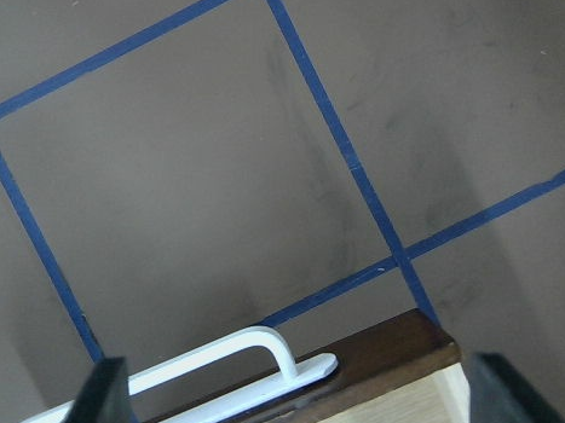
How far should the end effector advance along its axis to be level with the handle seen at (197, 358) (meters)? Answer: approx. 0.130 m
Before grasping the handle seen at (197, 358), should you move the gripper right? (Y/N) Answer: N
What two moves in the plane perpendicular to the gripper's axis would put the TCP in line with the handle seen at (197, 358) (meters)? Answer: left 0.042 m / down 0.058 m
